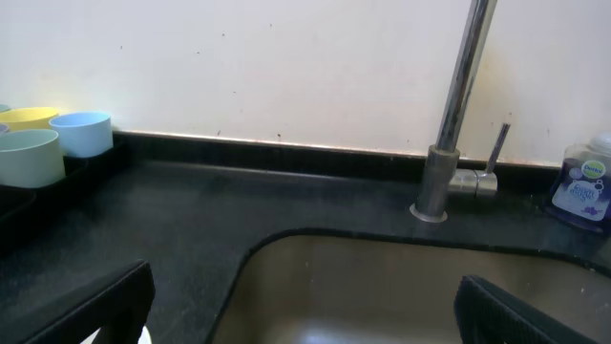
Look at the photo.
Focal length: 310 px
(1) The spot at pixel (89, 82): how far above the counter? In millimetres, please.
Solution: 120 mm
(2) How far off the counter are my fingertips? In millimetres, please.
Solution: 160 mm
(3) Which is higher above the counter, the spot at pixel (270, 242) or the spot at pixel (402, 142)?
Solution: the spot at pixel (402, 142)
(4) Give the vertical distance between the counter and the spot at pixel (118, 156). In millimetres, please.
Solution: 20 mm
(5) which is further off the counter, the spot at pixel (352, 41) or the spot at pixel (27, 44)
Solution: the spot at pixel (352, 41)
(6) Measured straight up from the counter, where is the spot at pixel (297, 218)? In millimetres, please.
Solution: 0 mm
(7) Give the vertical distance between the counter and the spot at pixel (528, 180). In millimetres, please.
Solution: 21 mm
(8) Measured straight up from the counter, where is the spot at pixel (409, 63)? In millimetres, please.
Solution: 174 mm
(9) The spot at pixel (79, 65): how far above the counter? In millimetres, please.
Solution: 145 mm
